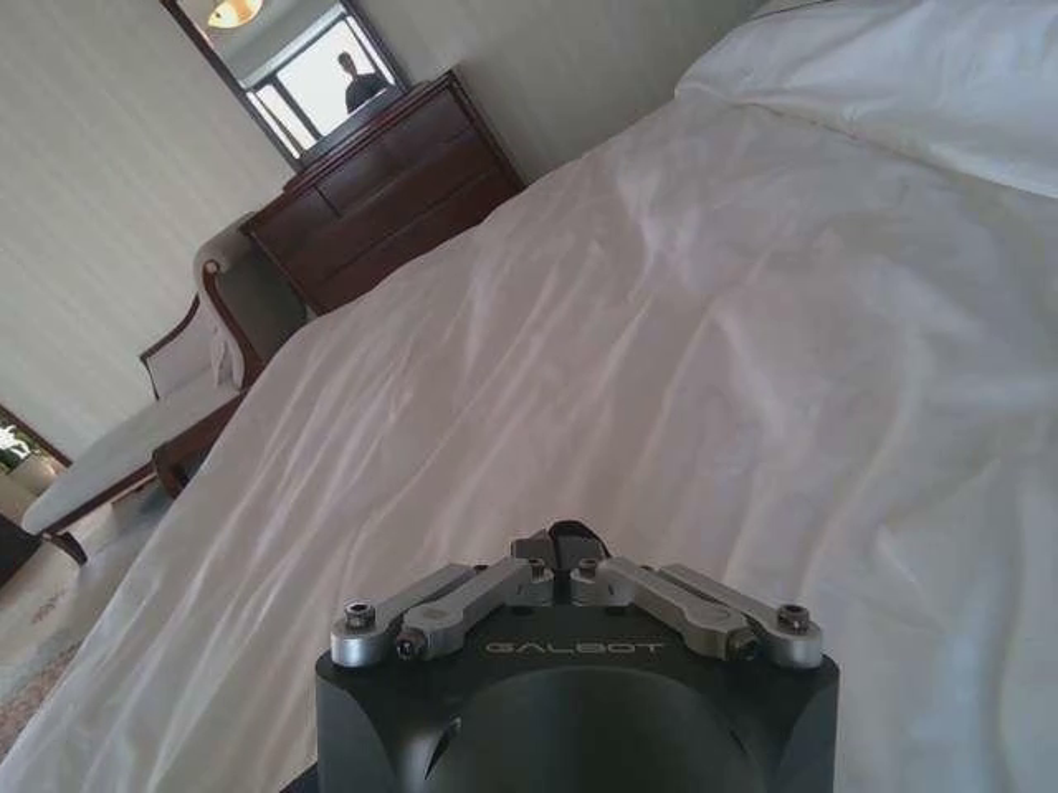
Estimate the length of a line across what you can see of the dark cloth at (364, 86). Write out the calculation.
Real span ≈ 19.2 cm
Edge pixels: (346, 100), (379, 76)
Span in pixels = √((379 - 346)² + (100 - 76)²) = 41 px
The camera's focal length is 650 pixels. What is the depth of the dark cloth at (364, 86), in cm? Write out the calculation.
Distance = focal length × real span / span in pixels = 650 × 19.2 / 41 = 304.4 cm
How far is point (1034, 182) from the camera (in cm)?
47.9
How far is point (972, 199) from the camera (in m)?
0.522
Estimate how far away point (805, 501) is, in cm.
38.7
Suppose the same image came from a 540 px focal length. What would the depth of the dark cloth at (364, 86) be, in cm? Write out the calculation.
Distance = focal length × real span / span in pixels = 540 × 19.2 / 41 = 252.9 cm
